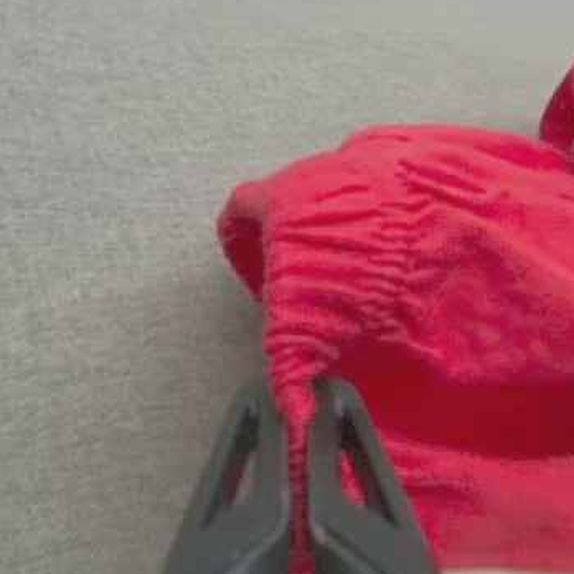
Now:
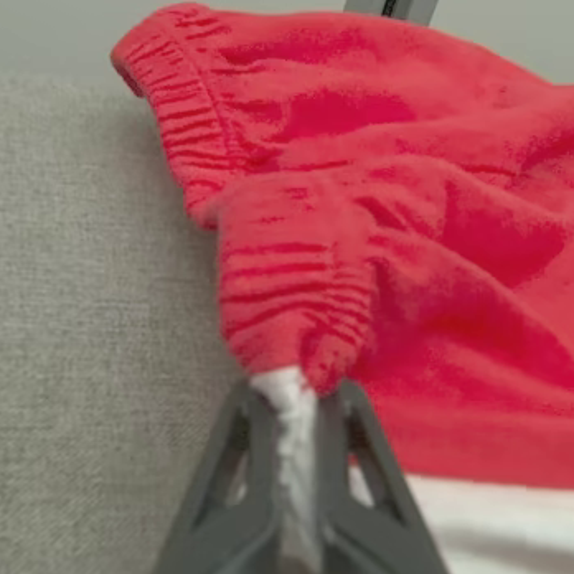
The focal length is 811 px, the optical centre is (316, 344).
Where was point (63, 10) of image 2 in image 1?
out of view
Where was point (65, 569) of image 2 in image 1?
out of view
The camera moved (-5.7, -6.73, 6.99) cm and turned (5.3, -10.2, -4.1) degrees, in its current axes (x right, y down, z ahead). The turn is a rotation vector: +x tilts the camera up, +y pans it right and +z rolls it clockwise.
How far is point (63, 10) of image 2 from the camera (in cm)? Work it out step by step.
In image 1: out of view, so can't triangulate
Estimated depth ≈ 53.7 cm
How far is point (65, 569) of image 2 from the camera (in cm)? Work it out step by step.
In image 1: out of view, so can't triangulate
Estimated depth ≈ 12.3 cm
